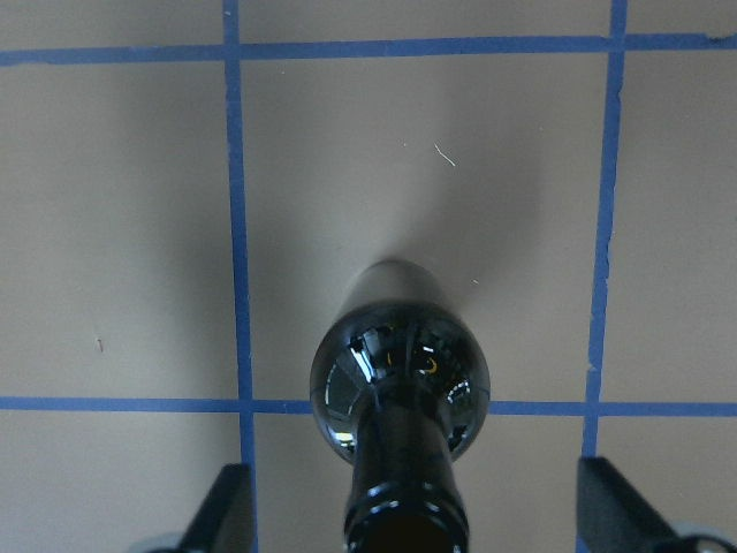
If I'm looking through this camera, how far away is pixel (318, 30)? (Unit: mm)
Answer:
~334 millimeters
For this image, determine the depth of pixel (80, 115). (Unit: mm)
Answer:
~350 millimeters
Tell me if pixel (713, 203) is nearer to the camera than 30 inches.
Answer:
Yes
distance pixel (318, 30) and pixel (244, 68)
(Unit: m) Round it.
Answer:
~0.05 meters
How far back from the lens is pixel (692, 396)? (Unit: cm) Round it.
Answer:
~36 centimeters
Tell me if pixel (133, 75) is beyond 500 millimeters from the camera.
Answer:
No
